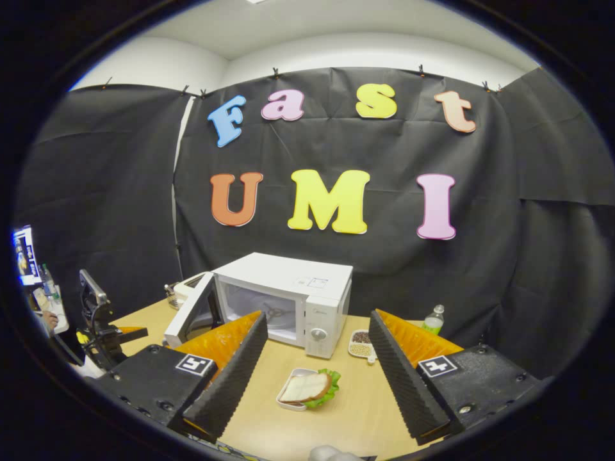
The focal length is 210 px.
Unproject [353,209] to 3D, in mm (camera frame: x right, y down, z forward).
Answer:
(191, -102, 842)

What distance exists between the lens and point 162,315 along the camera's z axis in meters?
0.643

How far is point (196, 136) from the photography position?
100.5cm

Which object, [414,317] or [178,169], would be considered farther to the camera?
[178,169]

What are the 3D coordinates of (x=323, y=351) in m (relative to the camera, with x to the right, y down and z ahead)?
(0.043, 0.380, 0.480)

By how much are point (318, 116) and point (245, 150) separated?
40.8 centimetres

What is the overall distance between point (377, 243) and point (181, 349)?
814 millimetres

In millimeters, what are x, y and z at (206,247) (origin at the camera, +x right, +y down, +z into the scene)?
(-571, 105, 1062)

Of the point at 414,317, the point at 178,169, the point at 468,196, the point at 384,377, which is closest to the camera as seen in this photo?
the point at 384,377

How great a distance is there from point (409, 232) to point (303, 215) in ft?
1.517

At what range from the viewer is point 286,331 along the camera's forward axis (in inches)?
23.60

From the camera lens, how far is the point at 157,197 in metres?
0.917

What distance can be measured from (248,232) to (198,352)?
94.3 centimetres

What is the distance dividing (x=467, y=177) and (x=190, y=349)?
965 millimetres

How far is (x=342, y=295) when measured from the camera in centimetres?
50.9

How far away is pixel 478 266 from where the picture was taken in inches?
25.31

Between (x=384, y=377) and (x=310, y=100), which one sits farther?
(x=310, y=100)

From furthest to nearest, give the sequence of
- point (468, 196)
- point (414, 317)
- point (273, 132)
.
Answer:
point (273, 132)
point (414, 317)
point (468, 196)

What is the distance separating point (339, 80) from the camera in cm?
76.0

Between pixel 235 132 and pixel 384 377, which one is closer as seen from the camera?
pixel 384 377

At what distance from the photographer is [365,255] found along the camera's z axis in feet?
2.718

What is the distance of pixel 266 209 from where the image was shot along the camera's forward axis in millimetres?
947

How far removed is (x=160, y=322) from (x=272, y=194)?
81.9 cm
